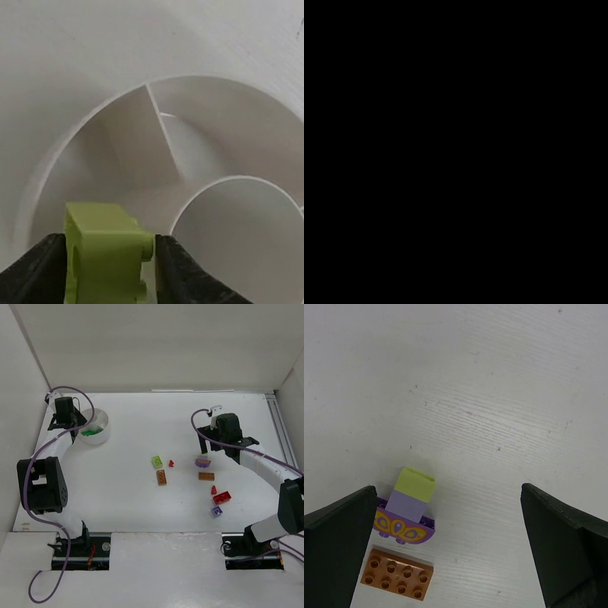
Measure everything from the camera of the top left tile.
distance from camera to the round white divided dish at (x=299, y=295) ... 17.5 cm
depth reading for point (x=114, y=177) ... 25.9 cm
the lime-yellow lego at (x=103, y=264) camera depth ... 13.2 cm
